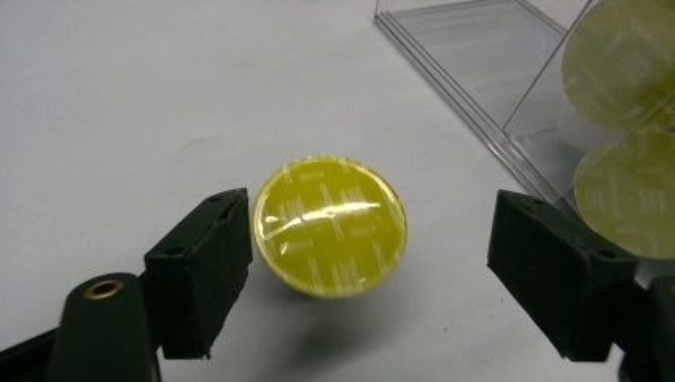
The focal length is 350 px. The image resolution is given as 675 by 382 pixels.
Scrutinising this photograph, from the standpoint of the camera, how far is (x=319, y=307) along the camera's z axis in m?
0.180

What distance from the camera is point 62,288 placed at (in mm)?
173

